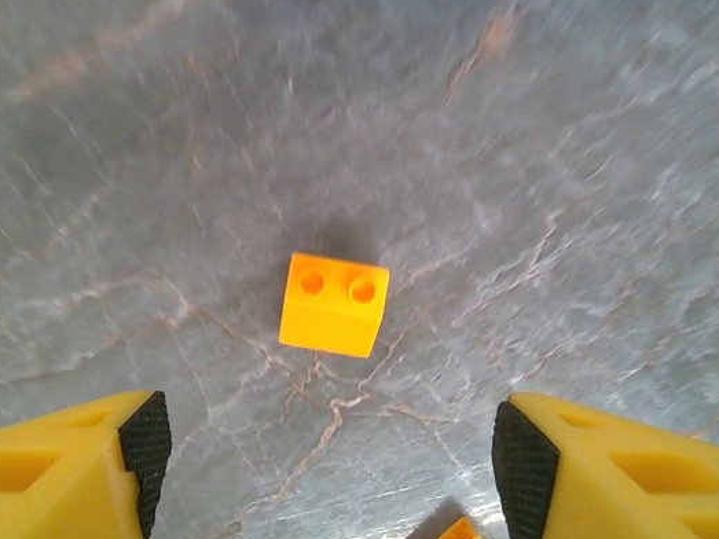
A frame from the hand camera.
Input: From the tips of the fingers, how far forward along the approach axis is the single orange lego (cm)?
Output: 7.2
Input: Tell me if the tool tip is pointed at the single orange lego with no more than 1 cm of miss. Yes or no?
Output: No.
